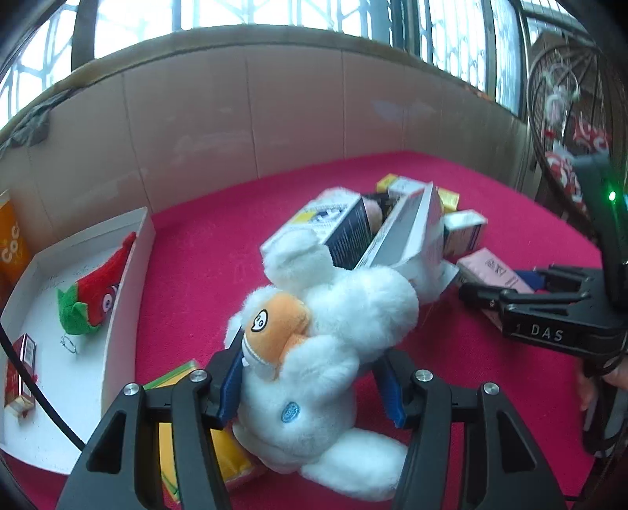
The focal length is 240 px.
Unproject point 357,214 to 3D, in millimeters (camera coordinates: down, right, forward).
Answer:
(-40, 36, 180)

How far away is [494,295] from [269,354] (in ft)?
0.501

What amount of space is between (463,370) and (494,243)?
194 millimetres

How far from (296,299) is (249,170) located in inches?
14.56

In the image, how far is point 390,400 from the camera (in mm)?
73

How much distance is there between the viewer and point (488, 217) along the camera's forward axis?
0.947 feet

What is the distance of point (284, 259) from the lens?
0.085m

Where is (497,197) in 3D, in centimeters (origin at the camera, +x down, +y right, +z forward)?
(-13.3, 35.9, 34.9)

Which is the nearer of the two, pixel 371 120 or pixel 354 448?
pixel 354 448

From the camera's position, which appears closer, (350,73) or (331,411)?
(331,411)

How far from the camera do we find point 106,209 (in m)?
0.276

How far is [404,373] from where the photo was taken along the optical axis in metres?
0.076

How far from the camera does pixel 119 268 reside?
180 mm

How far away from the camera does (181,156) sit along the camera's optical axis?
0.312 metres

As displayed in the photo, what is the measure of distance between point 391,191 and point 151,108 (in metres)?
0.371

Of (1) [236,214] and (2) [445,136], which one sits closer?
(1) [236,214]

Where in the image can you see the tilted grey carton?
(408, 232)

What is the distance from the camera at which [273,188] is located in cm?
36.5
